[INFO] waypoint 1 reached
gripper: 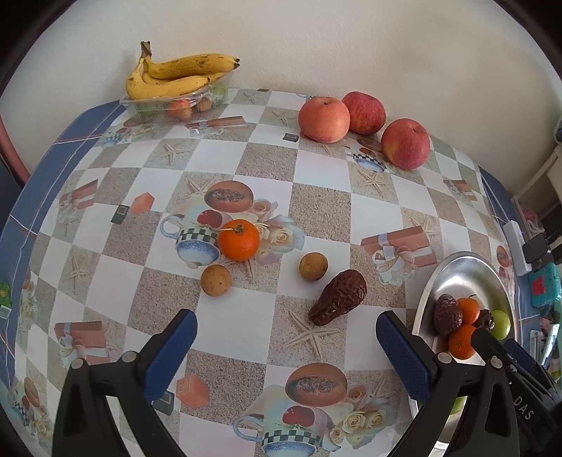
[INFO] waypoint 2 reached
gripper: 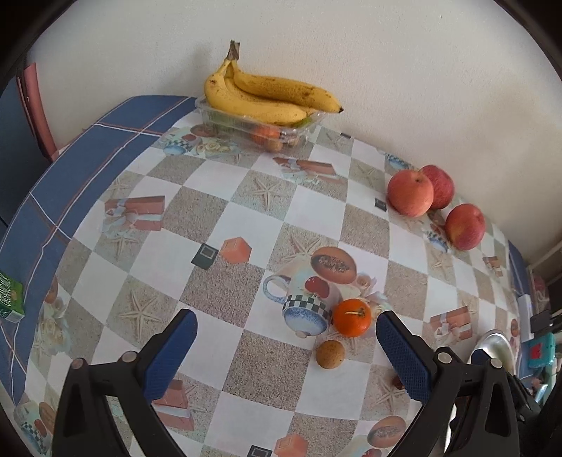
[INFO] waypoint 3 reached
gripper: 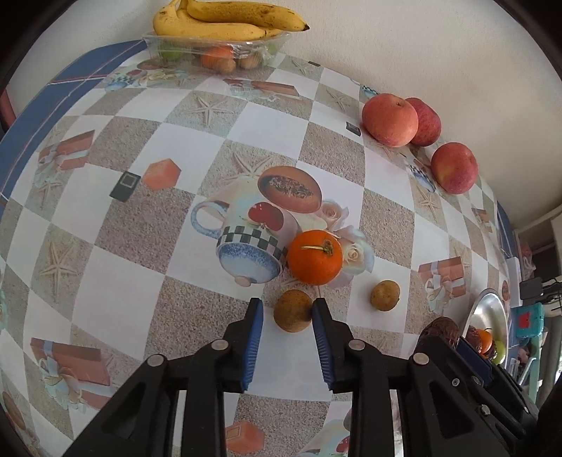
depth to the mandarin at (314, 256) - 13 centimeters
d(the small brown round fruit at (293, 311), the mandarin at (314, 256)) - 3 centimeters
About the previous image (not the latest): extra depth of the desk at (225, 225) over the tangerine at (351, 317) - 5 centimeters
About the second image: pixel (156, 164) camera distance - 25 centimeters
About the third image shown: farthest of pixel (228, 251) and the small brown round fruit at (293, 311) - pixel (228, 251)
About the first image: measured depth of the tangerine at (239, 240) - 17 centimeters
